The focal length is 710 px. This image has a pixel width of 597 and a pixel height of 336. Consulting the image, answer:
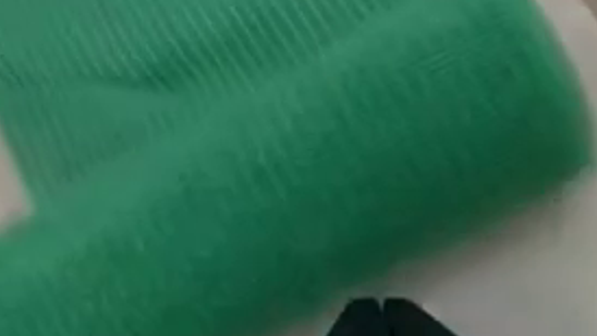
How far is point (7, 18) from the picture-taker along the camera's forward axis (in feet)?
0.551

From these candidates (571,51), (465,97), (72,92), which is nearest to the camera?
(465,97)

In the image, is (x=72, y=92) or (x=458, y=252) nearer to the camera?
(x=458, y=252)

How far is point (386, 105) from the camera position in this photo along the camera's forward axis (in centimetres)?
11.3

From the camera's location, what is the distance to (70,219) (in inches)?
4.84

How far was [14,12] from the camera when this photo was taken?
16.8cm

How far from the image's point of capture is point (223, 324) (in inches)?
4.64

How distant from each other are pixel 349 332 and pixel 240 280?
31mm

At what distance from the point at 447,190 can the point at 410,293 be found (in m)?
0.025

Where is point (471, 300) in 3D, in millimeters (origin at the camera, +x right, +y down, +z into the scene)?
(32, 24, 127)

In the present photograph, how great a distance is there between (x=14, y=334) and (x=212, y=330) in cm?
3.3

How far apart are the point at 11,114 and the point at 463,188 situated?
0.339 feet

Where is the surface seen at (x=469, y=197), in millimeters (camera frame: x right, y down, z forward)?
(28, 5, 115)

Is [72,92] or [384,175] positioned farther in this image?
[72,92]

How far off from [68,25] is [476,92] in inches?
3.82

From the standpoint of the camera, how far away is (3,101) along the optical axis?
0.531ft

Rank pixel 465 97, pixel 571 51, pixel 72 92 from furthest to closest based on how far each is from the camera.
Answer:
pixel 72 92, pixel 571 51, pixel 465 97

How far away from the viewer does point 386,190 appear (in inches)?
4.42

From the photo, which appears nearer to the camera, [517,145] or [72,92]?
[517,145]

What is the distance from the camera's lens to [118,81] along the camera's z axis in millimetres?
156

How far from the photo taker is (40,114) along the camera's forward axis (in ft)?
0.520

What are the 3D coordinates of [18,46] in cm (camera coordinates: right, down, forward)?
(-6.4, -2.7, 16.4)

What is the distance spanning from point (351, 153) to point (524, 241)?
1.55 inches
